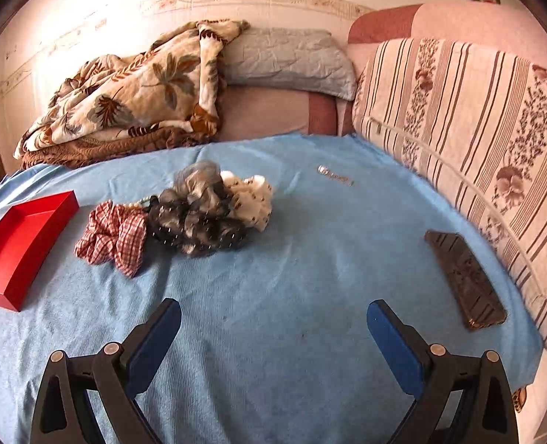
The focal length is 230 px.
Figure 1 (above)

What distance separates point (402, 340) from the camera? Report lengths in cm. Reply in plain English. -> It's roughly 6.7 cm from the lens.
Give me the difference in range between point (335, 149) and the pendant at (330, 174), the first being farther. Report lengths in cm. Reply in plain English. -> Point (335, 149) is 12.2 cm farther back.
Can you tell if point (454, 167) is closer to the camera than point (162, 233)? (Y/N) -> N
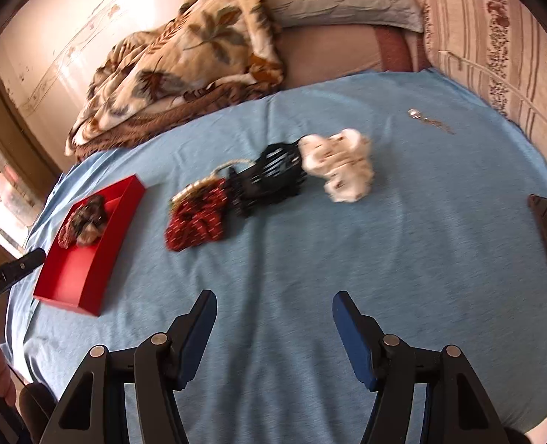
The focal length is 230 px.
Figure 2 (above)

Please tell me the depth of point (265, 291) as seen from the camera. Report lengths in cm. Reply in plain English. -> The depth is 18.0 cm.
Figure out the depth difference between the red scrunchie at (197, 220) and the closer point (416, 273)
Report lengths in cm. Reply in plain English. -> The gap is 7.7 cm.
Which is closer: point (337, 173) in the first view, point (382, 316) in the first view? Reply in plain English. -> Point (382, 316) in the first view is closest.
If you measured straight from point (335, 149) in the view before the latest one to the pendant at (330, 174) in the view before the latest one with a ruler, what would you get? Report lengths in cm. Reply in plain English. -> 16.0 cm or so.
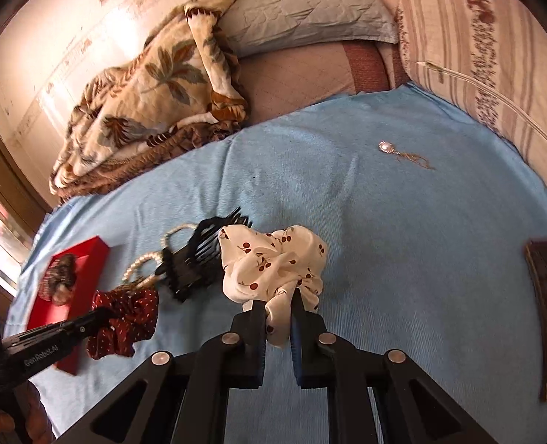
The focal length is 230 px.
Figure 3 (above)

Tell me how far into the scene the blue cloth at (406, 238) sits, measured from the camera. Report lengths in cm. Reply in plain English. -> It's about 17.8 cm away.
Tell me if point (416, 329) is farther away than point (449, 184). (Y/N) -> N
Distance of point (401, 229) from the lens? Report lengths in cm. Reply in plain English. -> It's roughly 18.5 cm from the lens.
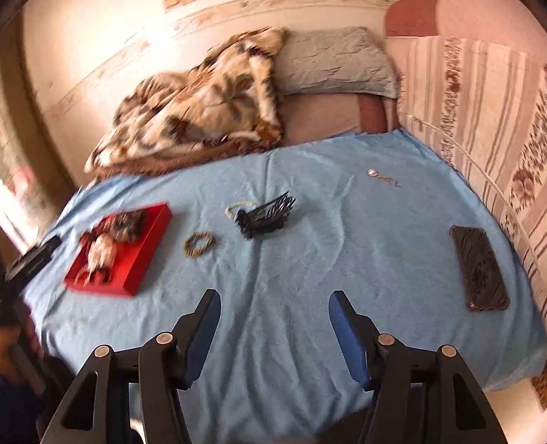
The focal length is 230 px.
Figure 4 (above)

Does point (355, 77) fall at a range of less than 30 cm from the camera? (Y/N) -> N
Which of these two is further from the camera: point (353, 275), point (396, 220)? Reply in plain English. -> My answer is point (396, 220).
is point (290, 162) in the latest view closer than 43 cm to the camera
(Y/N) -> N
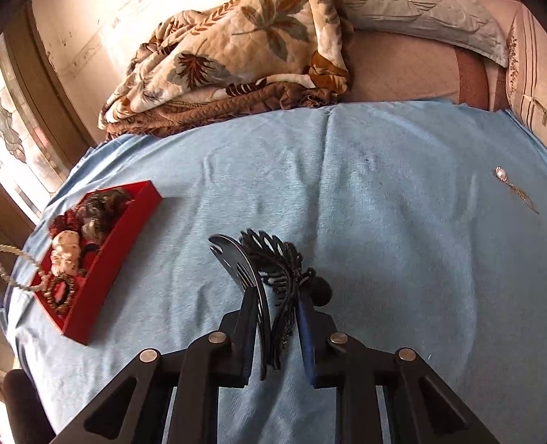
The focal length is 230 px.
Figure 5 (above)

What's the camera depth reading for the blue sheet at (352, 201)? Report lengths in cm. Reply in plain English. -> 20.8 cm from the camera.
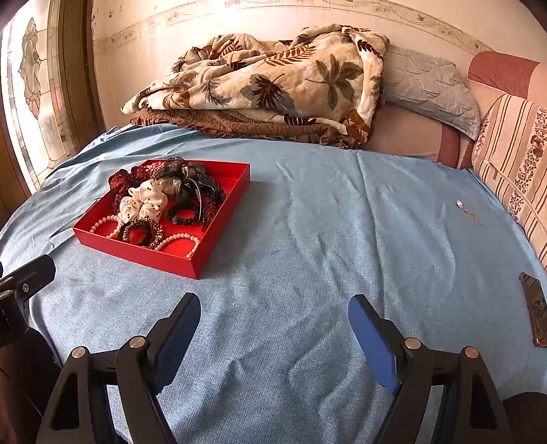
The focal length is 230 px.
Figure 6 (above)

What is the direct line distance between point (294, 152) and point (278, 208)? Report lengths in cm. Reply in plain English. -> Around 23.5 cm, point to point.
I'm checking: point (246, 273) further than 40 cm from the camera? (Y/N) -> N
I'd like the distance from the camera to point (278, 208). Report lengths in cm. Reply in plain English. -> The camera is 35.7 cm from point (278, 208).
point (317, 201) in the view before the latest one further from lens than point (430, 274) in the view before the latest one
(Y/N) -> Y
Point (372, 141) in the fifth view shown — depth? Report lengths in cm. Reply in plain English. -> 26.7 cm from the camera.
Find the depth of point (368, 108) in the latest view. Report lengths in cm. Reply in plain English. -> 50.1 cm, roughly.
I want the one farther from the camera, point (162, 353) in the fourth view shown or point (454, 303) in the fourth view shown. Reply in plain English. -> Point (454, 303) in the fourth view shown is further.
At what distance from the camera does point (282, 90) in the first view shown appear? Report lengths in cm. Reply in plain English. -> The depth is 55.5 cm.
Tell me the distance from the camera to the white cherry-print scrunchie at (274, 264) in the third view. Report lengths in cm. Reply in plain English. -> It's about 11.0 cm away.
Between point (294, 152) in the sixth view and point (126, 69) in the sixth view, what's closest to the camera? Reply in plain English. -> Pretty sure it's point (294, 152) in the sixth view.
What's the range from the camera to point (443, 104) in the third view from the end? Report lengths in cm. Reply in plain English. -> It's 35.9 cm away.
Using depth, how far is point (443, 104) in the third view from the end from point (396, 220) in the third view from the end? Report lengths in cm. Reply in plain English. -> Straight line: 32.6 cm.
